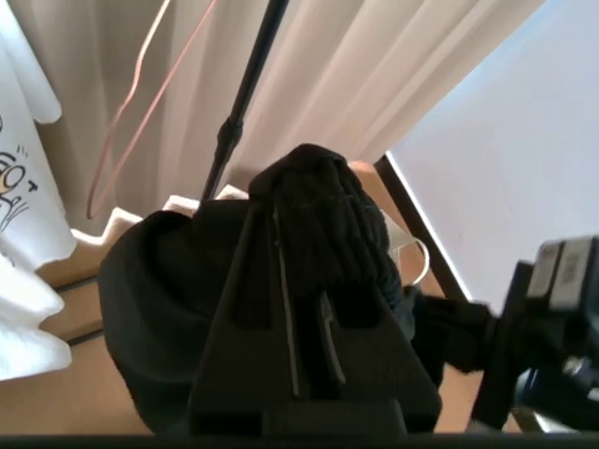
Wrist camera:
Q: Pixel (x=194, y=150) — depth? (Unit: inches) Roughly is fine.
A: Roughly 44 in from the viewpoint.
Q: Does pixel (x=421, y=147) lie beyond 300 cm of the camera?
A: no
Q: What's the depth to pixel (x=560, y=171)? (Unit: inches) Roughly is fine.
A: Around 48 in.
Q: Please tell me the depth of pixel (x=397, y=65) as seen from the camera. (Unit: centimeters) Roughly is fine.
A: Pixel (x=397, y=65) sits about 113 cm away.
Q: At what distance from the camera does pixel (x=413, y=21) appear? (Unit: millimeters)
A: It's roughly 965 mm from the lens.
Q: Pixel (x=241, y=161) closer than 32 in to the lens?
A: no
